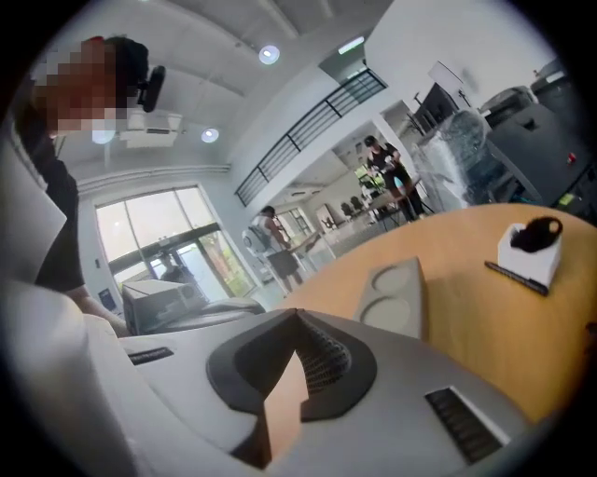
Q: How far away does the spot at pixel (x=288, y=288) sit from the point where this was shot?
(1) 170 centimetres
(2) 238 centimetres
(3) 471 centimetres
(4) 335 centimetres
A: 2
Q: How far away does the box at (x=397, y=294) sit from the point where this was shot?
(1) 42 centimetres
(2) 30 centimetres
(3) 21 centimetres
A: 3
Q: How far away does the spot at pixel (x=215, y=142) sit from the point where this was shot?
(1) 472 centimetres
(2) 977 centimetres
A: 1
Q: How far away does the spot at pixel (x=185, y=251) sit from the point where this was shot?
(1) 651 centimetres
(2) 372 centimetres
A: 2
